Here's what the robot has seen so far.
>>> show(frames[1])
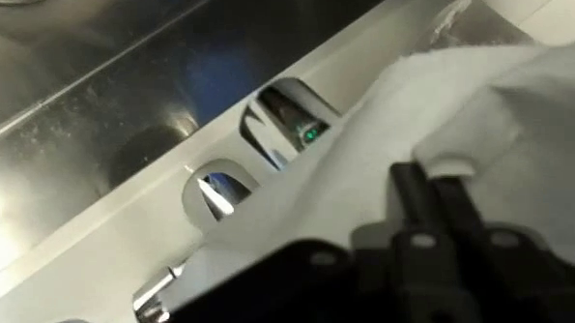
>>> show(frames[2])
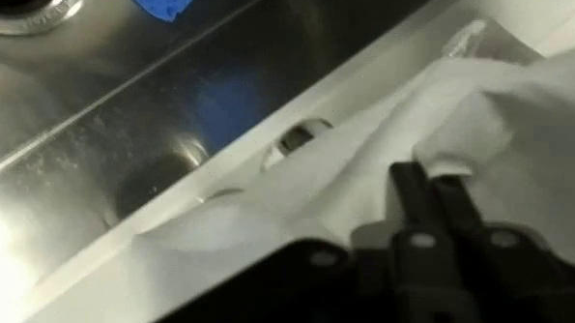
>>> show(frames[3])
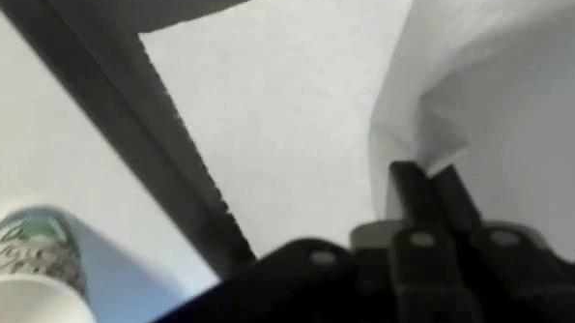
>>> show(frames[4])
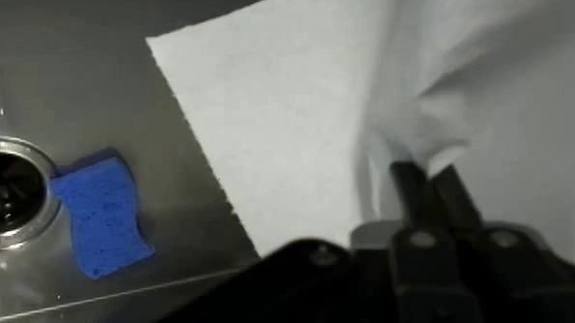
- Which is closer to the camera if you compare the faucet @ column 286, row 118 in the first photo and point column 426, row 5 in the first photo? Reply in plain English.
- Looks like the faucet @ column 286, row 118 in the first photo.
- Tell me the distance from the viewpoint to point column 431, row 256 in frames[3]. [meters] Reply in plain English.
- Roughly 0.123 m from the viewpoint.
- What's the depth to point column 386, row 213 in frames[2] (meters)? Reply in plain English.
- 0.165 m, roughly.
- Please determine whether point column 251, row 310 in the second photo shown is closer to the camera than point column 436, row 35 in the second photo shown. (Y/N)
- Y
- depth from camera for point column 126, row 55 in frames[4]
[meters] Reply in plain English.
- I'd say 0.655 m.
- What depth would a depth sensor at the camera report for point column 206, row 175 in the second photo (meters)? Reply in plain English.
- Approximately 0.499 m.
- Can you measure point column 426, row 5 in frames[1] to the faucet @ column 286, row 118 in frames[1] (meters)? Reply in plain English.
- Close to 0.376 m.
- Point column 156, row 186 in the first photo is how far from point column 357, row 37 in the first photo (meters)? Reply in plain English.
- 0.191 m or so.
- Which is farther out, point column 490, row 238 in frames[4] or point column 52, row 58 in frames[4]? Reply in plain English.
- My answer is point column 52, row 58 in frames[4].
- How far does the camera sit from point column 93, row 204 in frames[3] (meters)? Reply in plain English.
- Point column 93, row 204 in frames[3] sits about 0.498 m away.
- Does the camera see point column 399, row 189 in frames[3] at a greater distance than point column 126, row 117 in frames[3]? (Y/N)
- N
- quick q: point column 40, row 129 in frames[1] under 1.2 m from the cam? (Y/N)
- Y
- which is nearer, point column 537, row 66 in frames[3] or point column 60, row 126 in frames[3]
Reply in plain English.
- Point column 537, row 66 in frames[3], by the look of it.
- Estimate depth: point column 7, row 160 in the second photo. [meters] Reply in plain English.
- Somewhere near 0.574 m.
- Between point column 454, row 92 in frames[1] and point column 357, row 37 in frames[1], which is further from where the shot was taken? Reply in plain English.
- Point column 357, row 37 in frames[1] is further away.
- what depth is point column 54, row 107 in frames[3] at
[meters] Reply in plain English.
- It's about 0.468 m away.
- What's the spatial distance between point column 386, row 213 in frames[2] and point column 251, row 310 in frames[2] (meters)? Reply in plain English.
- Straight line: 0.066 m.
